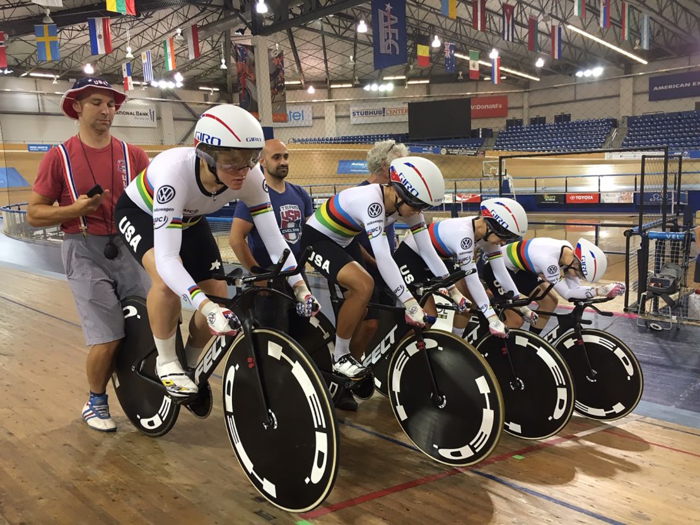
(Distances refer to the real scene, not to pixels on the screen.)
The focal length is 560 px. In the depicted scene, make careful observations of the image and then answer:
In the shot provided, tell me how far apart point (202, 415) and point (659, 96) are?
29257mm

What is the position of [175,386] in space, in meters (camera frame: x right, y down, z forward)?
(-0.67, 0.48, 2.14)

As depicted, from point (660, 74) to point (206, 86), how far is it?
24093 millimetres

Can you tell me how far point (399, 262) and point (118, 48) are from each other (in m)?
25.9

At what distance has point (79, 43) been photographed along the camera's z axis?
2459cm

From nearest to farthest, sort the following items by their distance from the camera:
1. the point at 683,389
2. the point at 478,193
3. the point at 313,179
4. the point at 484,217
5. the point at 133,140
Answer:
the point at 484,217
the point at 683,389
the point at 478,193
the point at 313,179
the point at 133,140

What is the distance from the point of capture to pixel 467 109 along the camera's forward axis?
88.5ft

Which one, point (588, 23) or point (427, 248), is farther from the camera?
point (588, 23)

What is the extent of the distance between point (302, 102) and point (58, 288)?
2702 centimetres

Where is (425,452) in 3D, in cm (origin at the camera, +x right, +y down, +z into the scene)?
(34, 85, 250)

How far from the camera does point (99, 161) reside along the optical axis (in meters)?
2.59

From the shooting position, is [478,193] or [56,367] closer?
[56,367]

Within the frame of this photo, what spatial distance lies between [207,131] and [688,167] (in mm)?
16220

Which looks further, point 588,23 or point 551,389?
point 588,23

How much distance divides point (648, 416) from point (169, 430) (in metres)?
2.61

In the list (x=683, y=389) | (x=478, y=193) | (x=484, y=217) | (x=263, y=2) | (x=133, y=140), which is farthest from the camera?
(x=133, y=140)

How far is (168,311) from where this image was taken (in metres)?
2.13

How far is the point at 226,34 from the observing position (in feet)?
59.6

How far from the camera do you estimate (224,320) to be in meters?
1.77

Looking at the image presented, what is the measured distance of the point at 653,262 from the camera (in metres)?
6.63

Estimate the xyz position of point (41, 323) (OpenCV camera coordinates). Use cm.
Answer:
(-277, 55, 502)

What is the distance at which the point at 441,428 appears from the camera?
8.03 ft

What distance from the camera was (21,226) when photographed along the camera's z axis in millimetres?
10891
